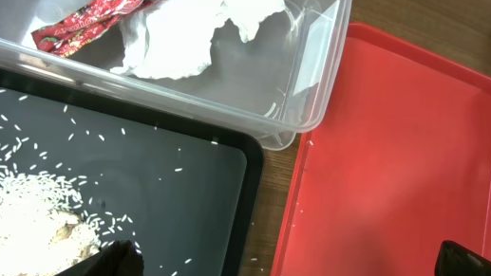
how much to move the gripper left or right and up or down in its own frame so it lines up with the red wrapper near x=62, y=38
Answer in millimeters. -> left by 197 millimeters, up by 41 millimeters
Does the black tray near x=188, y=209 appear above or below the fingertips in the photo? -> above
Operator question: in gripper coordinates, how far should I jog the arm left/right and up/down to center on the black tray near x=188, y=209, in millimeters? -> left by 99 millimeters, down by 115 millimeters
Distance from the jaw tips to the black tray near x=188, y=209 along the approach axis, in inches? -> 6.9 inches
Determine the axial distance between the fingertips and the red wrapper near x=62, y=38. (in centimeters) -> 20.8 centimeters
